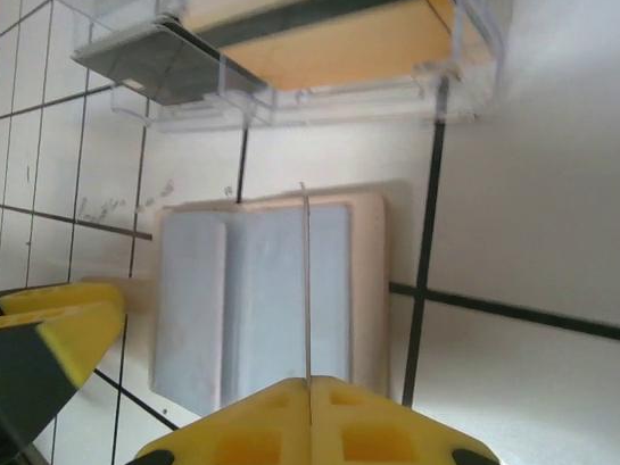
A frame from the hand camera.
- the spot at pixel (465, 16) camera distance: 11.8 centimetres
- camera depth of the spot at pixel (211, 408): 20.5 centimetres
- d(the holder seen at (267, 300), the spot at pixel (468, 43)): 11.8 centimetres
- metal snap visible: False
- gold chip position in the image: Not found
